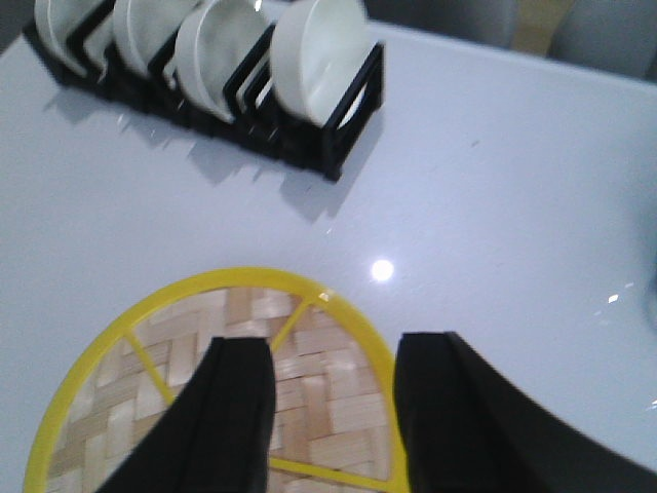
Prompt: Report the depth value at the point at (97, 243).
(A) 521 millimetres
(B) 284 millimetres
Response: A

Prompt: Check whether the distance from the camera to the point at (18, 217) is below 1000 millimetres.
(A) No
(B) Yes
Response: B

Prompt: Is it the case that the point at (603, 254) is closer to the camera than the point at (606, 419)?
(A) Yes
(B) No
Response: B

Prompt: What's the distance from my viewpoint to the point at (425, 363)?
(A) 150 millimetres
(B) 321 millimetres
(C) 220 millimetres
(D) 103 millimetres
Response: D

